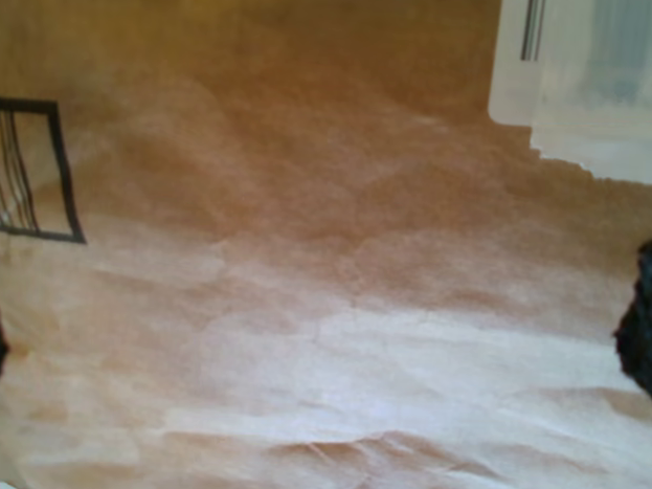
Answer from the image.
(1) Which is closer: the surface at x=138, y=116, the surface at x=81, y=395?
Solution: the surface at x=138, y=116
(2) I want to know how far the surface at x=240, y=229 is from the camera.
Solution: ~15.1 centimeters
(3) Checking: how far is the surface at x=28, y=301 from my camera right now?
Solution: ~19.6 centimeters
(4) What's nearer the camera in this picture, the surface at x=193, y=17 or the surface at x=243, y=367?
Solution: the surface at x=193, y=17
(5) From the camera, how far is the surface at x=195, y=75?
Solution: ~13.9 centimeters
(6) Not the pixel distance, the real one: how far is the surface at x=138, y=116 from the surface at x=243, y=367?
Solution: ~7.9 centimeters
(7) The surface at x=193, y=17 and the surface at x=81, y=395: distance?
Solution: ~15.1 centimeters
